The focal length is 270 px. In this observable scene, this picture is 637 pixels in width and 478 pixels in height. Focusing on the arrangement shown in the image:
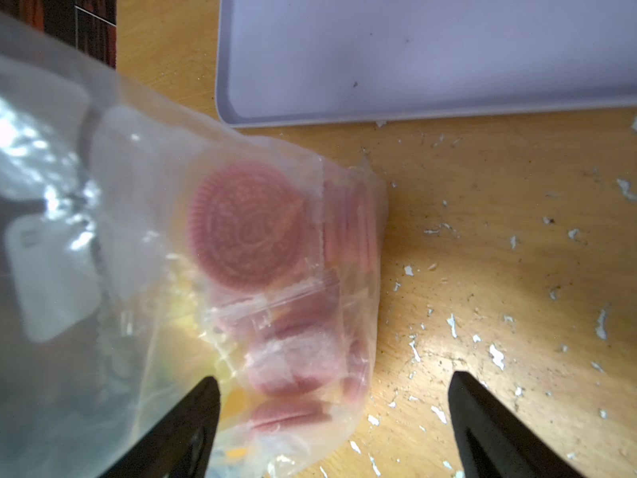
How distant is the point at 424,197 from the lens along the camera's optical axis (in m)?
0.156

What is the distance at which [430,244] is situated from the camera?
0.507 feet

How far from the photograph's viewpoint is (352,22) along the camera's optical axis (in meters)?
0.179

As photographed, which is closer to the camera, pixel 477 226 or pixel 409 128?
pixel 477 226

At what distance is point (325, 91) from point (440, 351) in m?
0.180

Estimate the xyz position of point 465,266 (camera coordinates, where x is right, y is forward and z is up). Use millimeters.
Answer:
(81, 143, -14)

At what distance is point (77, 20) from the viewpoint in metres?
0.512

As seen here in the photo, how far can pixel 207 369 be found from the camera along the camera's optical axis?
0.103 m

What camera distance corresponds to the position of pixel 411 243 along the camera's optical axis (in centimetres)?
16.2

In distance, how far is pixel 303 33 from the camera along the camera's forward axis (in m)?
0.207

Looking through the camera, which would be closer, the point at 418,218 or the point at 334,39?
the point at 418,218

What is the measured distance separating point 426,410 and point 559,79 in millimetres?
175

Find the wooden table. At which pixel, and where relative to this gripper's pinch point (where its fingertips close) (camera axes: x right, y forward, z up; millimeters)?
(543, 249), offset (102, 26, 45)

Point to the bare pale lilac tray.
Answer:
[438,110]

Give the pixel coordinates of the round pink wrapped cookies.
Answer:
[247,232]

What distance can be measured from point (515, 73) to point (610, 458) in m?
0.166

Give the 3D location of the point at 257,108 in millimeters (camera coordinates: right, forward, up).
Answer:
(-55, 244, 110)

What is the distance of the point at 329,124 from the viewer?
0.198 meters

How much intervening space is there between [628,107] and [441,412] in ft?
0.442

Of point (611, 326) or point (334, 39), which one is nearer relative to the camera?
point (611, 326)
